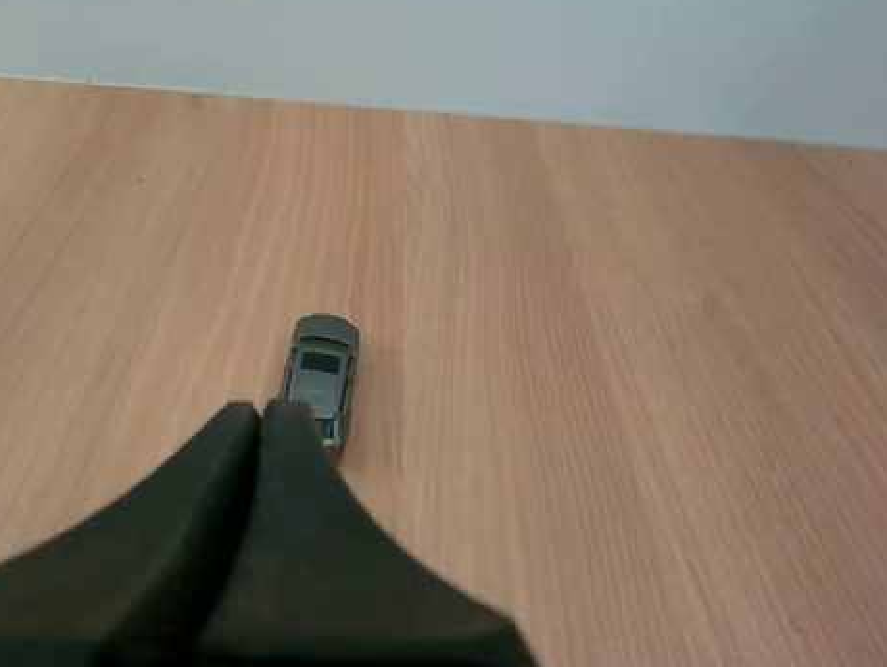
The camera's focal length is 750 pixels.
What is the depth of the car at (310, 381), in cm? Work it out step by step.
Physical size ≈ 2.4 cm
Opposite edges: (284, 378), (351, 386)
Apparent size = sqrt((351 - 284)^2 + (386 - 378)^2) = 67 px
Depth = focal length * physical size / apparent size = 750 * 2.4 / 67 = 26.9 cm
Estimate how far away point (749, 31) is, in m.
0.43
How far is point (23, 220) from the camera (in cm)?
35.6
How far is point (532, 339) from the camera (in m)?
0.32
